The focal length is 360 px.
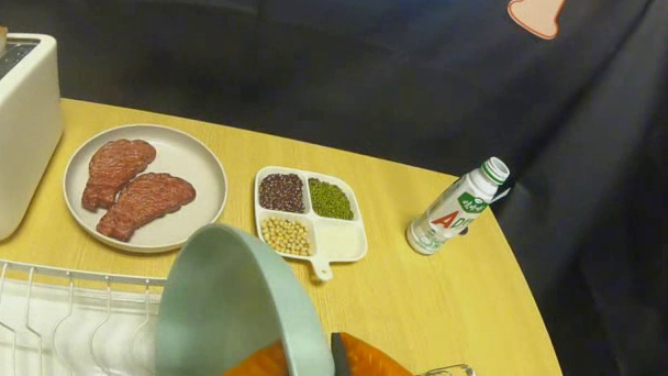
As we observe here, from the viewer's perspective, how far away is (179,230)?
0.380 meters

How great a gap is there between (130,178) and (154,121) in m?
0.160

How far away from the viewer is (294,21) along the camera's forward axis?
0.530 metres

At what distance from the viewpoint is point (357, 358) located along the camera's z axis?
0.114 metres

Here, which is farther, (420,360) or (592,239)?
(592,239)

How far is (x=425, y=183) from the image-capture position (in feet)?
2.309

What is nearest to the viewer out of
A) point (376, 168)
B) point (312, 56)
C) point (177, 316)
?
point (177, 316)

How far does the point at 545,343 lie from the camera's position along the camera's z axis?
50.0cm

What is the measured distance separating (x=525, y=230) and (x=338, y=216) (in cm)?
68.9

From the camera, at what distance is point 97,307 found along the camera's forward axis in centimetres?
27.4

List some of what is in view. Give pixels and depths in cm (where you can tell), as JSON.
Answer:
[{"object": "compartment tray", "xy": [311, 216], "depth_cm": 47.7}, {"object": "dish rack", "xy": [14, 347]}, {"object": "bottle", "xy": [458, 205], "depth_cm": 47.1}, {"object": "steak plate", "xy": [146, 188], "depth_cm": 38.5}]

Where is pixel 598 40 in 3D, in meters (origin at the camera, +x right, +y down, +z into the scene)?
(0.665, -0.428, 0.643)

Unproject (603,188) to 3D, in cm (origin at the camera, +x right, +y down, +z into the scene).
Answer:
(70.6, -0.4, 74.9)

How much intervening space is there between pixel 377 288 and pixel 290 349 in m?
0.375

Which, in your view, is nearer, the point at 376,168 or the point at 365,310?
the point at 365,310

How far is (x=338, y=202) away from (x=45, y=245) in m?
0.396

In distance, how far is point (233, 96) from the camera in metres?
0.618

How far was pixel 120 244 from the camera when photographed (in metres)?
0.320
